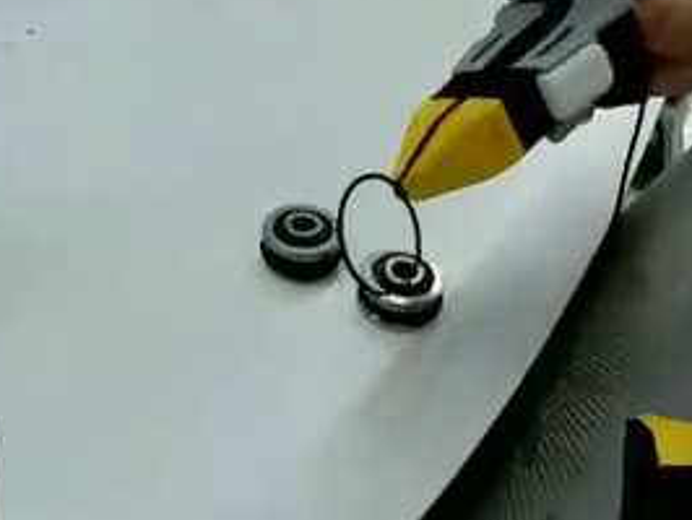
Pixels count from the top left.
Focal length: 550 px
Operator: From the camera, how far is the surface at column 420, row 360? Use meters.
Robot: 0.255 meters.
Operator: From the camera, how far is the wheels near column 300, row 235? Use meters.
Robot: 0.281 meters.
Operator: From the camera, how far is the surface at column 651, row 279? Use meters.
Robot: 0.291 meters.
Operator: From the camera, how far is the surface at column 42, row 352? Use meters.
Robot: 0.229 meters.
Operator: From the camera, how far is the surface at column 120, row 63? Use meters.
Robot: 0.466 meters.
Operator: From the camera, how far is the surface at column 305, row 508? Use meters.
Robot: 0.196 meters.
